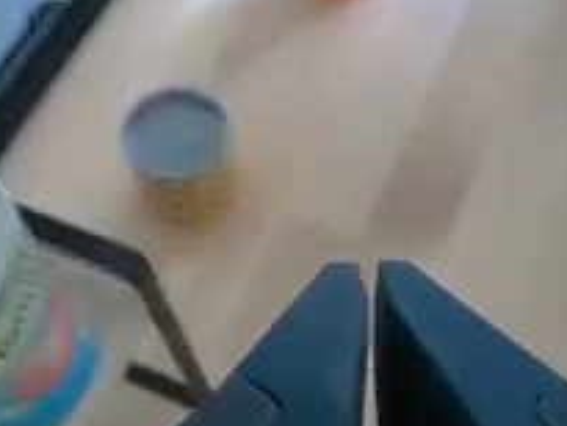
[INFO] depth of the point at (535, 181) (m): 0.552
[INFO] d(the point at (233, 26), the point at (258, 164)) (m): 0.120
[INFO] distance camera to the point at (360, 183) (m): 0.561
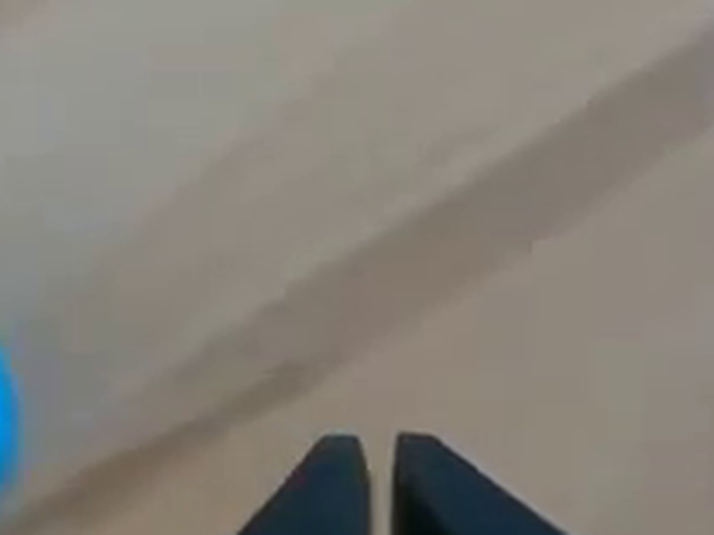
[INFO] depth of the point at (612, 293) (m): 0.433
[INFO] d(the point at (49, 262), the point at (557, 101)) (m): 0.129
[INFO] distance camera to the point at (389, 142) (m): 0.270
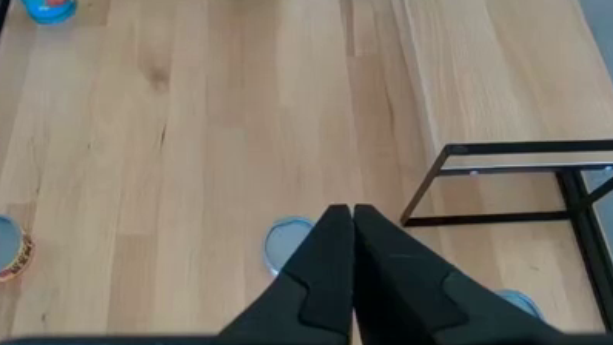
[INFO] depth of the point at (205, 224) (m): 0.567
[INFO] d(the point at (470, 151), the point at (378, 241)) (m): 0.362
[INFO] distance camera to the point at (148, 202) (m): 0.573
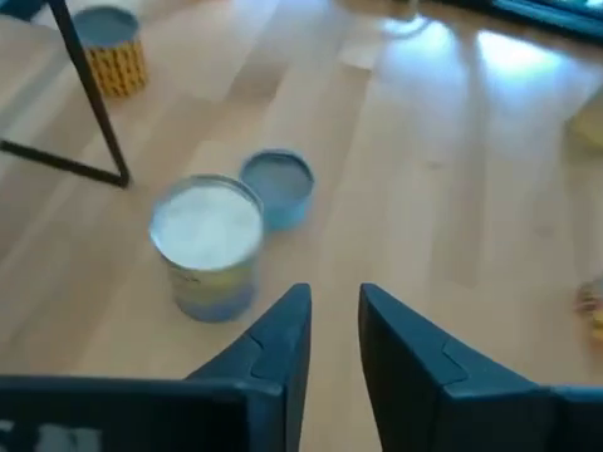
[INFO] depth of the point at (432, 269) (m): 0.361
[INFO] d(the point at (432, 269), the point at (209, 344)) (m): 0.201
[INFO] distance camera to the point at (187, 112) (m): 0.415
